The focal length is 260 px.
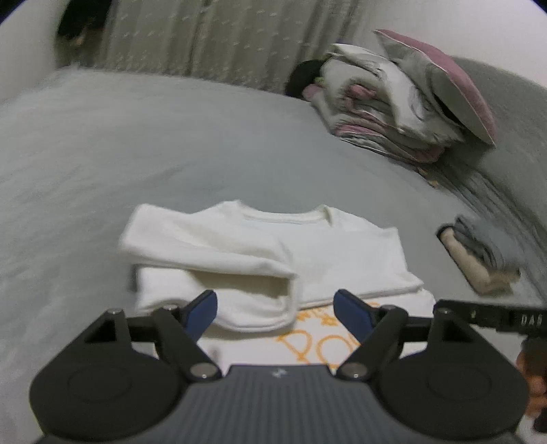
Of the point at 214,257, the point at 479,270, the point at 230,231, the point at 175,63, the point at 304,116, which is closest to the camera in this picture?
the point at 214,257

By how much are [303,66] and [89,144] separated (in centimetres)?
179.8

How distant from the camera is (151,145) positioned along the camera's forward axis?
0.425 meters

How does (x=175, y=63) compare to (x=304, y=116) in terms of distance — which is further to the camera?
(x=175, y=63)

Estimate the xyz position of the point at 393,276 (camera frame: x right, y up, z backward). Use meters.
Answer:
(0.157, -0.056, -0.322)

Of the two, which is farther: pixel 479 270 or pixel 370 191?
pixel 370 191

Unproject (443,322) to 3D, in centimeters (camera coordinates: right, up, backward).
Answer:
(6.4, -3.4, -7.9)

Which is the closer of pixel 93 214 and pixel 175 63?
pixel 93 214

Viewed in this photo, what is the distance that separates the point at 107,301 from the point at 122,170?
0.239m

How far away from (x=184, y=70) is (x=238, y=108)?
164.5 cm

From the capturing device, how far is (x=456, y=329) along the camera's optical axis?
74 mm

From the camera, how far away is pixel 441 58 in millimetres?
579

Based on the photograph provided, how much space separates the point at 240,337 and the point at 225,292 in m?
0.043

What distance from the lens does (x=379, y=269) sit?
1.093 feet

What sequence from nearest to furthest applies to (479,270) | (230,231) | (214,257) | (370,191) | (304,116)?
1. (214,257)
2. (230,231)
3. (479,270)
4. (370,191)
5. (304,116)

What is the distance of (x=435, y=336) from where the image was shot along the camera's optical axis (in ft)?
0.239

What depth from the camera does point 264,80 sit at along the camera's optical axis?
206.2cm

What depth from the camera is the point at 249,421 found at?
42 millimetres

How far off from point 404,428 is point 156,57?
8.449 ft

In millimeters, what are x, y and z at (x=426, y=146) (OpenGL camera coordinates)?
(610, 369, -881)

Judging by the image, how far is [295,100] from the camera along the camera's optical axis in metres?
1.299

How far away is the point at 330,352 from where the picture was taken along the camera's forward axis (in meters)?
0.222

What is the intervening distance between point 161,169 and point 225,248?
0.679ft
